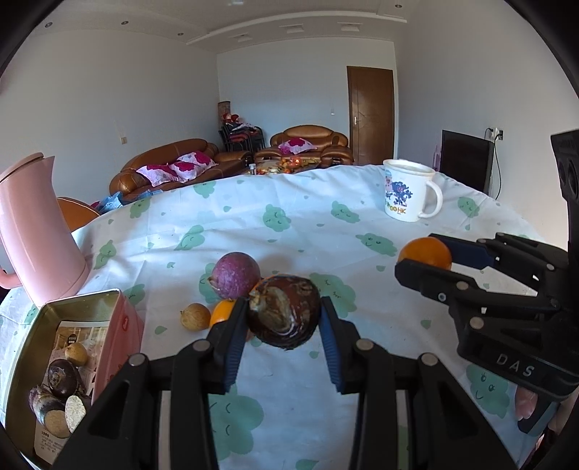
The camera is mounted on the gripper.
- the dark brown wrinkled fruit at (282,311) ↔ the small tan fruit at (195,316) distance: 4.4 inches
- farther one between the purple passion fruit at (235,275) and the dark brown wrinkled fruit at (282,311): the purple passion fruit
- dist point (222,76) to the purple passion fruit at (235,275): 195.1 inches
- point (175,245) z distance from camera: 12.8 inches
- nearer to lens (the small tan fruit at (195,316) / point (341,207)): the small tan fruit at (195,316)
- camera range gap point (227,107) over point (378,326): 141.4 inches
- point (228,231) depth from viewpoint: 13.5 inches
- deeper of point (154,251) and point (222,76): point (222,76)
